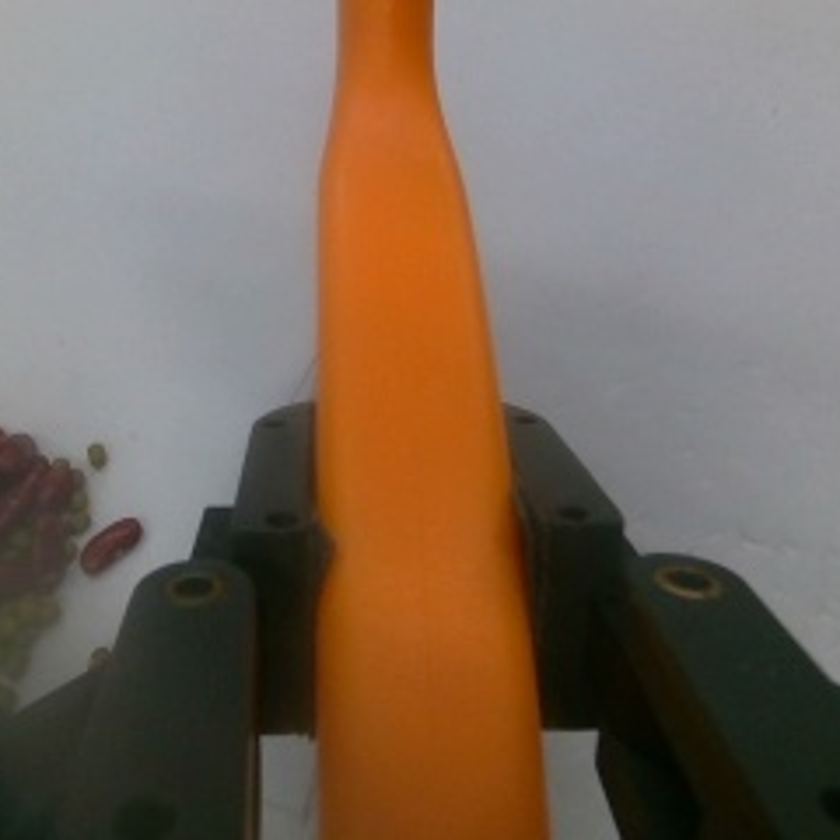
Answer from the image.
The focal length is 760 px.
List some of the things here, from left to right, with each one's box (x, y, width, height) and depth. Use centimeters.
- red kidney bean: [32, 514, 34, 56], 15.8 cm
- red kidney bean: [35, 458, 42, 53], 16.4 cm
- red kidney bean: [80, 518, 64, 56], 16.0 cm

